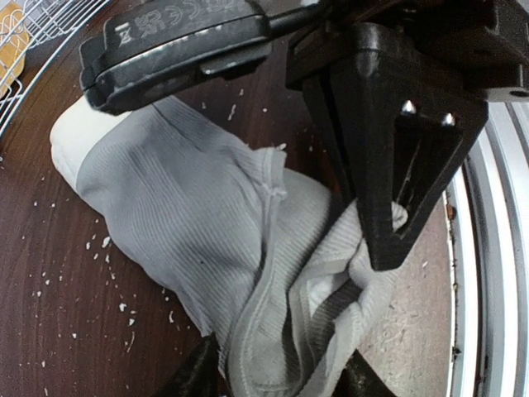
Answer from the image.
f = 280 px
Seen from my wrist camera, is the cloth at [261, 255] above or below my line, and how far? I need it in centimeters. Tell me briefly. -> 2.4 cm up in the tool frame.
What advance is still needed to bring the fingertips level with the cloth? I need it in centimeters. Tell me briefly. -> Roughly 2.6 cm.
Exercise: find the lateral displacement from the fingertips to the cloth. I need it in centimeters. Tell me briefly. -> That's 0.6 cm to the left.
